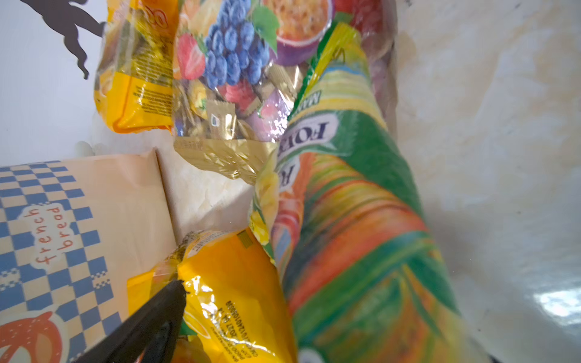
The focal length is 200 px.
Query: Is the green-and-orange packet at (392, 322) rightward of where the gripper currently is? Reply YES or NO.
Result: YES
